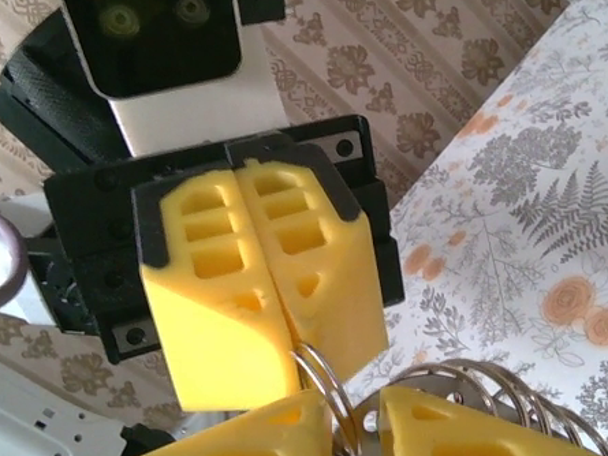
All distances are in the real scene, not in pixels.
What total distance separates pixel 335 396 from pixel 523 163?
1.572 feet

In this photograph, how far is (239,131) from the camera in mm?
171

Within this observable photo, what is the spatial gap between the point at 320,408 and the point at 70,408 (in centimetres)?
43.1

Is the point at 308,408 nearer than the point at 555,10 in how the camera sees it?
Yes

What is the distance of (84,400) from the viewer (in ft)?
2.580

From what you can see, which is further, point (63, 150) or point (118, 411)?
point (118, 411)

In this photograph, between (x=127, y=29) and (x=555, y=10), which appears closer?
(x=127, y=29)

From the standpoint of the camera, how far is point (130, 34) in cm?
14.3

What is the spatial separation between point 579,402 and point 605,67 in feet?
1.191

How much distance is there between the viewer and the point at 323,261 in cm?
11.1

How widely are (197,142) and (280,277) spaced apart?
0.250 ft

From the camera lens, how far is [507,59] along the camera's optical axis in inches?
29.65

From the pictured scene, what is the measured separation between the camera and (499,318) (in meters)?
0.409

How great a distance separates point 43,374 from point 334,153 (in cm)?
72.7

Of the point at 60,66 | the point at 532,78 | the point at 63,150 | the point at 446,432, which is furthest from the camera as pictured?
the point at 532,78

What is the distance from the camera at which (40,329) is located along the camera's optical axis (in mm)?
751

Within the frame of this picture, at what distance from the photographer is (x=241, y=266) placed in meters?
0.118

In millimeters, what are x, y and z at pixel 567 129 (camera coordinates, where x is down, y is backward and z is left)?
(-96, -495, -257)

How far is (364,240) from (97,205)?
0.083m

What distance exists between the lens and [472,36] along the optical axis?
0.737 meters

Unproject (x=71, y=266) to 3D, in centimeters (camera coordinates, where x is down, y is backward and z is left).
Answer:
(1.1, -16.1, 6.7)

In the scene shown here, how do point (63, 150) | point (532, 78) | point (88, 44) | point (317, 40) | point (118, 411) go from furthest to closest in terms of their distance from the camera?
1. point (118, 411)
2. point (317, 40)
3. point (532, 78)
4. point (63, 150)
5. point (88, 44)

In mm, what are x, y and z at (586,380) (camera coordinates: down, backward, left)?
(93, -314, -173)
